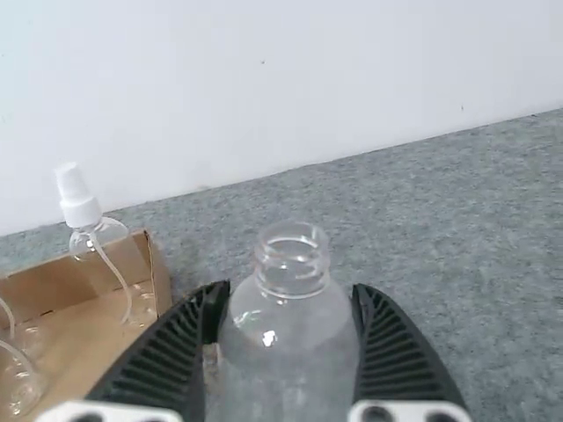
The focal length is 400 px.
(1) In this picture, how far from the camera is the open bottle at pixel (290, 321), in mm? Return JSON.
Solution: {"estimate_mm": 118}
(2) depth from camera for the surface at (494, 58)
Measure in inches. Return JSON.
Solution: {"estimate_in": 19.0}
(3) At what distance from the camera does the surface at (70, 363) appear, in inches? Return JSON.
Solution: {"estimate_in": 12.4}
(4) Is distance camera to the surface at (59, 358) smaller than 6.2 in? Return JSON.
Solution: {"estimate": false}
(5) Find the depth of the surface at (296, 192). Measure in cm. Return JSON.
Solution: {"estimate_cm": 43.6}
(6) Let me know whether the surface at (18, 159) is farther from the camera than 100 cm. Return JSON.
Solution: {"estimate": false}
